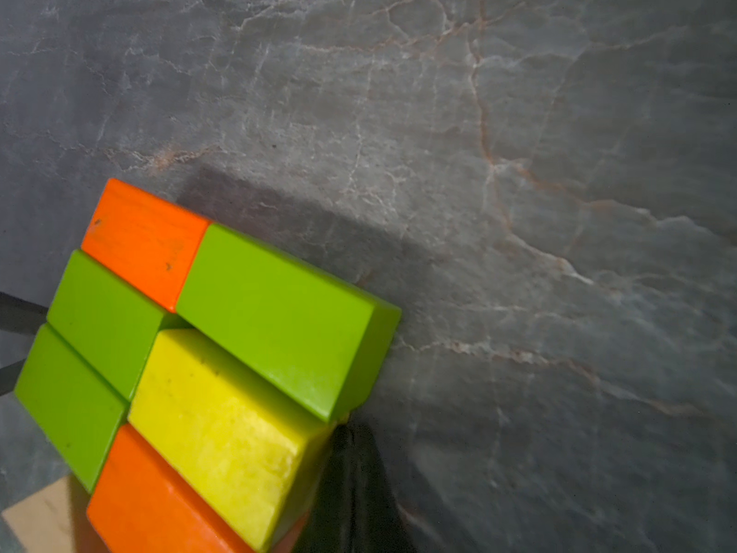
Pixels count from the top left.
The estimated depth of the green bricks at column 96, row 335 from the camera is 10.2 cm.
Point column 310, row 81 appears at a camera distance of 12.8 cm.
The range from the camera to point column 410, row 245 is 10.5 cm.
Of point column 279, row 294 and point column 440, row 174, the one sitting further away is point column 440, row 174.
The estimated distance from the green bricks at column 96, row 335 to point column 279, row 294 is 7.4 cm.
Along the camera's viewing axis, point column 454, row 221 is 10.1 cm out.
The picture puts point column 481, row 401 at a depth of 9.2 cm.
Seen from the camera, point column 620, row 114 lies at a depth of 9.2 cm.
